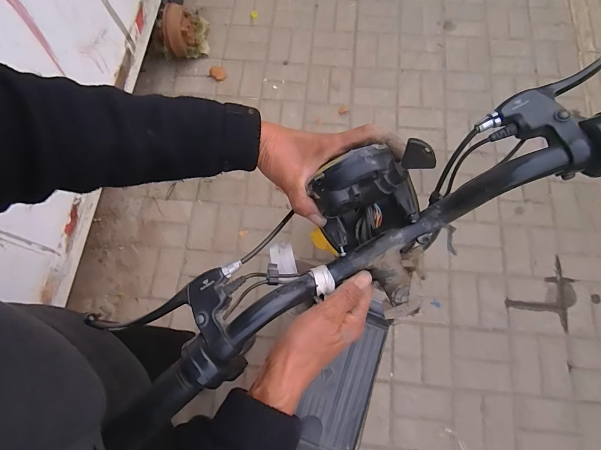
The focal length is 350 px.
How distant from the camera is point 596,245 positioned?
133.6cm

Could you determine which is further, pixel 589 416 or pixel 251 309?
pixel 589 416

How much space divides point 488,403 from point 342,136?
1202 mm

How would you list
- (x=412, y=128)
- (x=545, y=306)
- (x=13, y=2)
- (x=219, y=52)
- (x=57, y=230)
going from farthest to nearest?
(x=219, y=52)
(x=412, y=128)
(x=545, y=306)
(x=57, y=230)
(x=13, y=2)

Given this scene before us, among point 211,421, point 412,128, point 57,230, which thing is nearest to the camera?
point 211,421

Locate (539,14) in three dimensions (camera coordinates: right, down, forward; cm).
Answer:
(119.5, -105.3, 172.6)

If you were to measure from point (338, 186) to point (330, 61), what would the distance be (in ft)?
4.960

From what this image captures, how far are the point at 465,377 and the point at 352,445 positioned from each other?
1.763ft

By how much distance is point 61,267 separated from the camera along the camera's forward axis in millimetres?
1039

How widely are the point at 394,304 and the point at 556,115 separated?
20.7 centimetres

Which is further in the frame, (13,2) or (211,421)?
(13,2)

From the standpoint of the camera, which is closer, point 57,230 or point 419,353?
point 57,230

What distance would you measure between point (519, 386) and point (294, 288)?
1.239 metres

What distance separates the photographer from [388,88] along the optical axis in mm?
1558

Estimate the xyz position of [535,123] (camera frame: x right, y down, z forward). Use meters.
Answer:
(0.190, -0.082, 0.279)

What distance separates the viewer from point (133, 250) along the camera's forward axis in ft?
4.548

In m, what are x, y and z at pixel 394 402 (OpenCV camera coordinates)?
(0.321, 0.603, 1.176)

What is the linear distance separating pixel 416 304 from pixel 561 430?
1246 millimetres

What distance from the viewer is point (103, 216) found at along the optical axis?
1.410 m

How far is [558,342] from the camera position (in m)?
1.205

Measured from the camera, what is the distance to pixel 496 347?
3.966ft

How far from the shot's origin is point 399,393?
1.184 metres

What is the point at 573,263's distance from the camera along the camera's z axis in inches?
51.27
